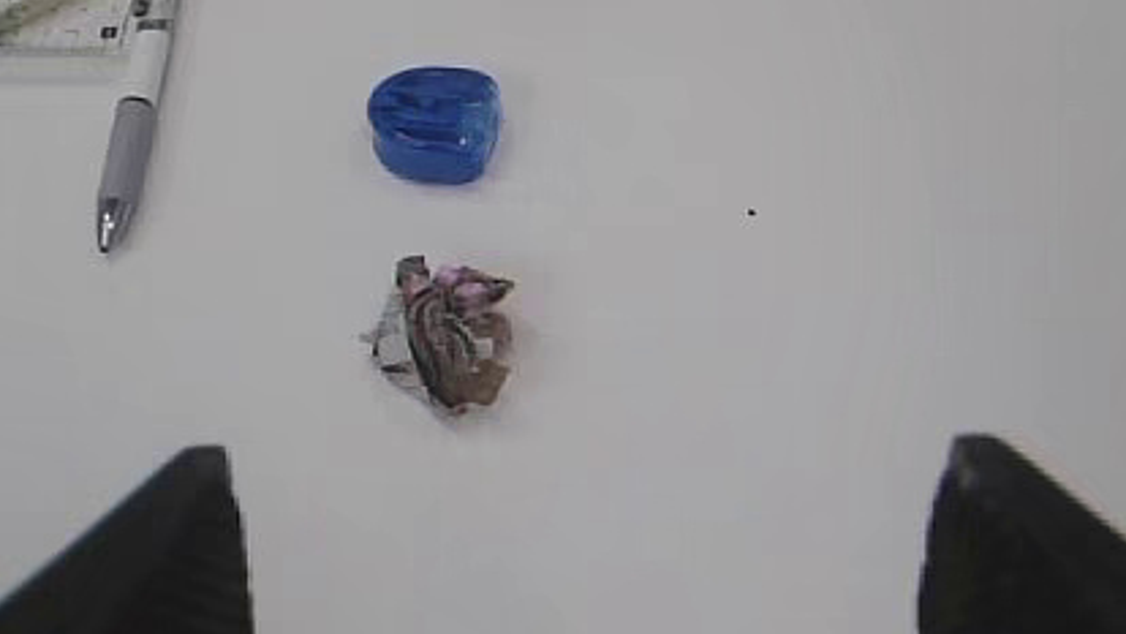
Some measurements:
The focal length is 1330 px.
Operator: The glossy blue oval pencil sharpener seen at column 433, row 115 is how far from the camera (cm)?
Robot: 41.9 centimetres
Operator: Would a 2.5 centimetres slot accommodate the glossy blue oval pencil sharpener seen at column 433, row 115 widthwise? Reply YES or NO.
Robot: NO
